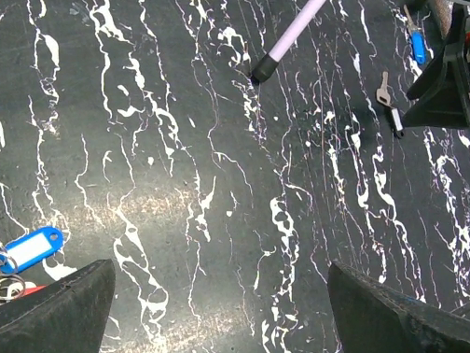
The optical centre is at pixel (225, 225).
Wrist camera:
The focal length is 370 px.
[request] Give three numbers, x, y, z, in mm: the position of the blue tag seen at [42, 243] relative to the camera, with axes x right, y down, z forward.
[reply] (-139, 14, 277)
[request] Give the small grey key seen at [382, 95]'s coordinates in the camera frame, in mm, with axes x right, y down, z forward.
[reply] (214, -176, 493)
